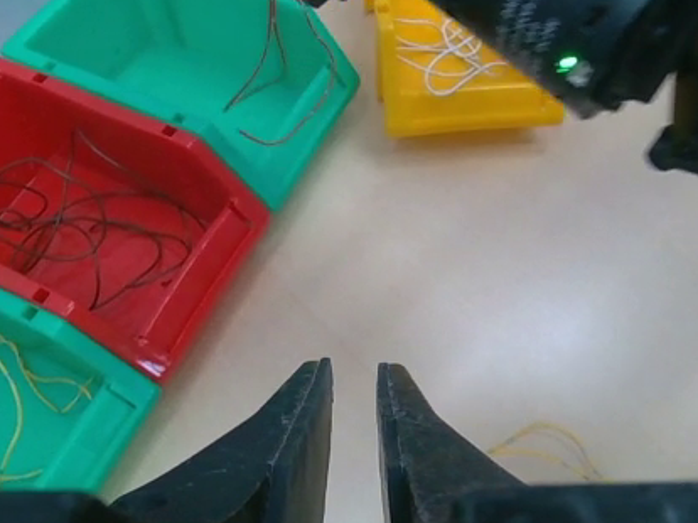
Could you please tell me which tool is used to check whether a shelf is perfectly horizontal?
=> A spirit level
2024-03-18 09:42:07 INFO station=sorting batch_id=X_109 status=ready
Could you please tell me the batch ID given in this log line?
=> X_109
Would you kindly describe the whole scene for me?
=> Two green bins and a red bin sit along the left side of a pale, shiny surface, and a yellow bin is near the top, all with thin cables or strings in them. A loose yellow strand lies at the lower right. Black gripper fingers reach in from the bottom, and a dark device with a lit green light is at the top right.
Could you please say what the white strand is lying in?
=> The yellow bin
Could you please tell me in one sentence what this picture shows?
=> It shows a gripper's view of a pale surface with colourful plastic bins holding thin cables or strings, and part of another dark machine at the top right.
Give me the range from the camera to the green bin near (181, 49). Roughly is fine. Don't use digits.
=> Forty-nine centimetres.
